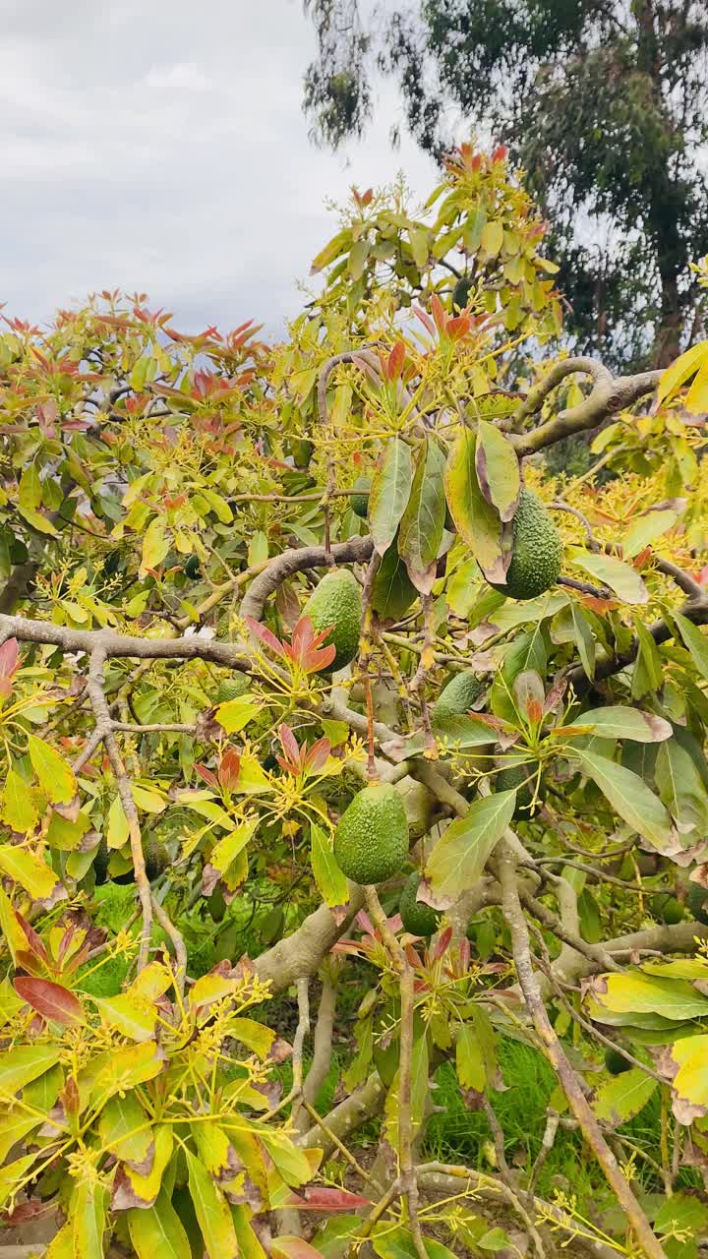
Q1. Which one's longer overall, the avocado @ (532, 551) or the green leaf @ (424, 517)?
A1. the green leaf

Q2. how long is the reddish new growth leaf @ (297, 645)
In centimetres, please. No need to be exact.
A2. 8 centimetres

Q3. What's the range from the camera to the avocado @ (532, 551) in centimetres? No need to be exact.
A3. 109 centimetres

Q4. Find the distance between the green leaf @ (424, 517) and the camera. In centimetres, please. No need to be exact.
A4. 108 centimetres

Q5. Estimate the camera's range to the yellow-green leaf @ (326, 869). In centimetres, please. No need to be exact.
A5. 116 centimetres

